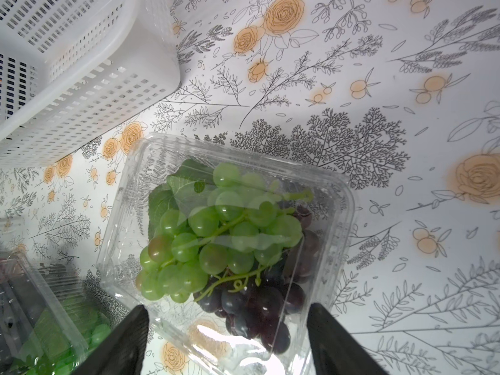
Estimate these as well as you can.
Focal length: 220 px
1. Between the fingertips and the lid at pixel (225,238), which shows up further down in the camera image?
the fingertips
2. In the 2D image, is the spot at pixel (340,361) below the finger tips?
yes
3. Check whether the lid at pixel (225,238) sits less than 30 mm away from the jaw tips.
no
